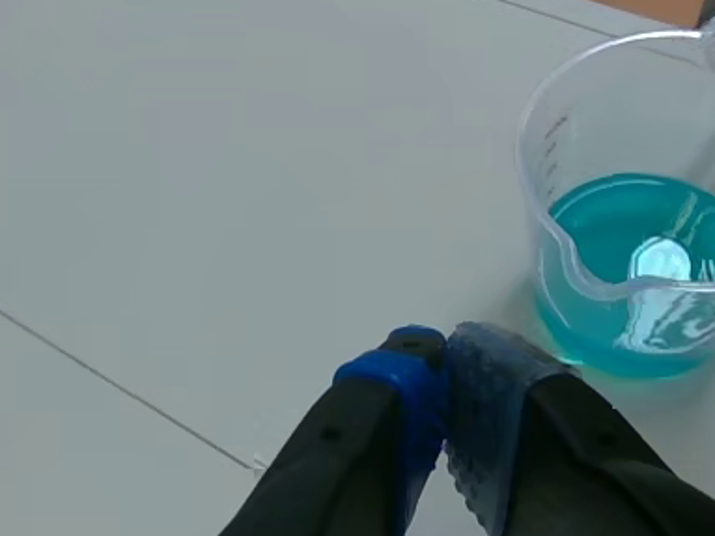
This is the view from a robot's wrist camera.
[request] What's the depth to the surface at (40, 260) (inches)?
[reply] Approximately 13.1 inches.
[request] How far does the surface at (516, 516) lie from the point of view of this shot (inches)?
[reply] The camera is 4.0 inches from the surface at (516, 516).
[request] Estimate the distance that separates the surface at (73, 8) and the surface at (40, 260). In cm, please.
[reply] About 16.4 centimetres.
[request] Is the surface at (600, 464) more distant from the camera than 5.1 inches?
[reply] No.
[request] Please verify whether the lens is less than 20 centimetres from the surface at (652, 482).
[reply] Yes.
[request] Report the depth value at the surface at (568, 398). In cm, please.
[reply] 9.2 centimetres from the camera.
